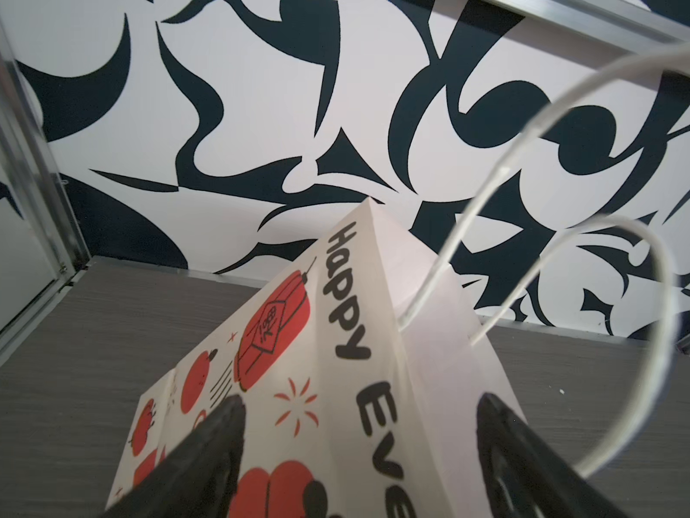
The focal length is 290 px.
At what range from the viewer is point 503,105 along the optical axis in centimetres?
33.2

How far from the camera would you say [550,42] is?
11.50 inches

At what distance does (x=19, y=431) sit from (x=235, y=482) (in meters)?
0.335

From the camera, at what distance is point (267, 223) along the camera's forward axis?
16.96 inches

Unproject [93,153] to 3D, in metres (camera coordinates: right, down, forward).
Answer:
(-0.309, -0.122, 0.365)

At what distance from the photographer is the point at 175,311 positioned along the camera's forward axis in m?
0.396

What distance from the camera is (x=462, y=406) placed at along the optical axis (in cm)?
11.7

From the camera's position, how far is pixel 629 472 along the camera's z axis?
0.380 metres

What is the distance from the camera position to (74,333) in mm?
349

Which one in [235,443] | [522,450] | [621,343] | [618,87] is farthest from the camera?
[621,343]

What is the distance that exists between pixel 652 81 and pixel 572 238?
8.54 inches

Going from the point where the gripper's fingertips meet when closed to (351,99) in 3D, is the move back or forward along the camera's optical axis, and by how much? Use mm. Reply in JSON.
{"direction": "forward", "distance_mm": 232}

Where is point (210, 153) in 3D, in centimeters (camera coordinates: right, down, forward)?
(-16.8, -12.4, 36.5)

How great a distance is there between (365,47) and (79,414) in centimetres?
44.7

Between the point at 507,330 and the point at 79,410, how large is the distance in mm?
598

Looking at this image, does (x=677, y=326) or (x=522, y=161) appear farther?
(x=677, y=326)

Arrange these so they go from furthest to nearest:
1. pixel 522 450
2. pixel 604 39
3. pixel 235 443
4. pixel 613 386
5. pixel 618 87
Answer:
pixel 613 386, pixel 618 87, pixel 604 39, pixel 235 443, pixel 522 450

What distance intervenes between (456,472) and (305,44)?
347 mm

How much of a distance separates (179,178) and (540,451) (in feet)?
1.432

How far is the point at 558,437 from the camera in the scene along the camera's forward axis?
0.393 metres

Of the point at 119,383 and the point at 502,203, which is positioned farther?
the point at 502,203

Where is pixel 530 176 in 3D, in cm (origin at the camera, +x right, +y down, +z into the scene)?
(26.0, -10.8, 38.9)

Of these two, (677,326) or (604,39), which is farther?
(677,326)

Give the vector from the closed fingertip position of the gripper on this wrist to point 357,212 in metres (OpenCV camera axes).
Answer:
(0.003, -0.069, 0.044)

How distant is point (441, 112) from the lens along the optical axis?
338 mm

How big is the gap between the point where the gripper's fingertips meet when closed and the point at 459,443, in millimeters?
36

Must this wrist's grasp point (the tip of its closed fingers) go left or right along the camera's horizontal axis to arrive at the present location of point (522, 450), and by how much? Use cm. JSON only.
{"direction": "right", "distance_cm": 3.7}
